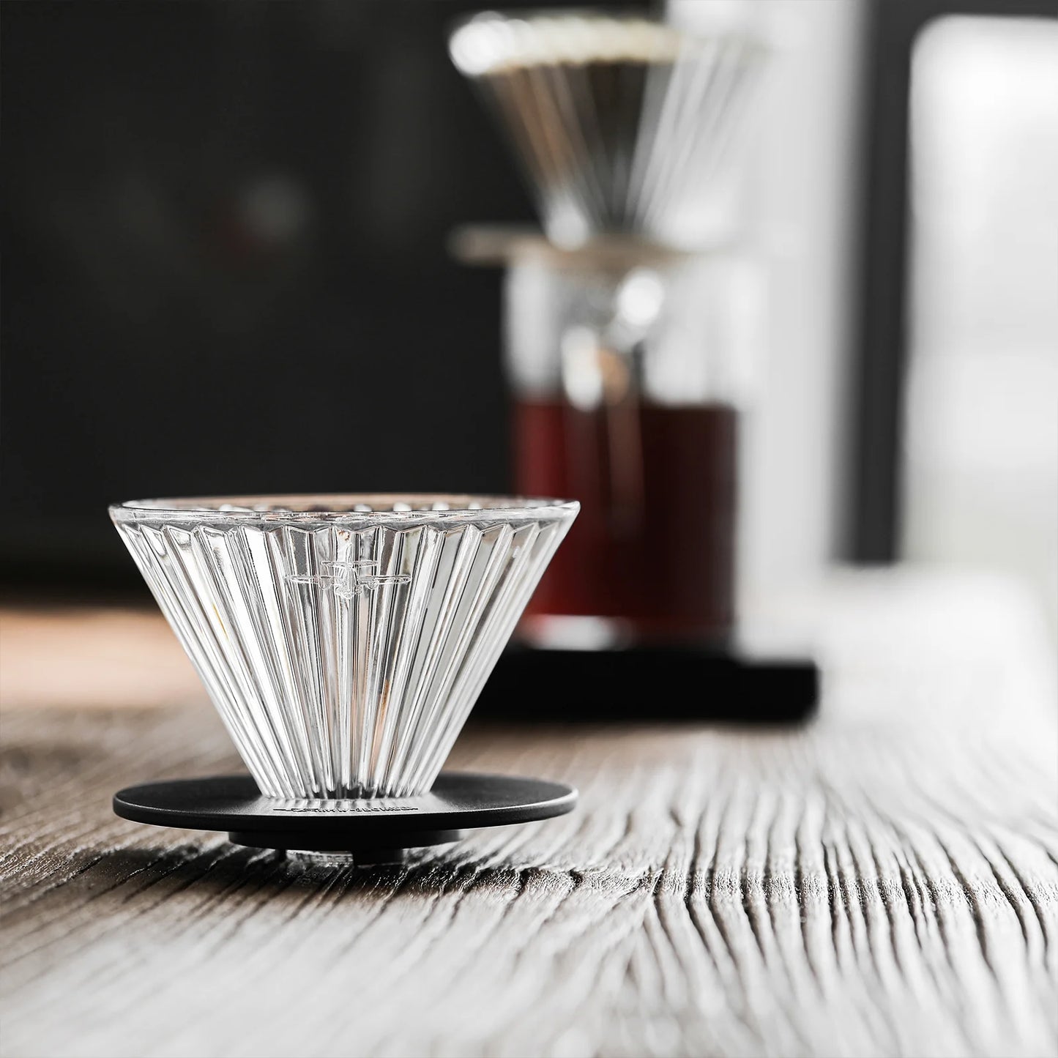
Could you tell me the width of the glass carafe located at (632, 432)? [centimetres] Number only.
8.2
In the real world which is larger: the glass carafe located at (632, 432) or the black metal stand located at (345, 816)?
glass carafe
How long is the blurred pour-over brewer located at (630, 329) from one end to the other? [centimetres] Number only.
24.9
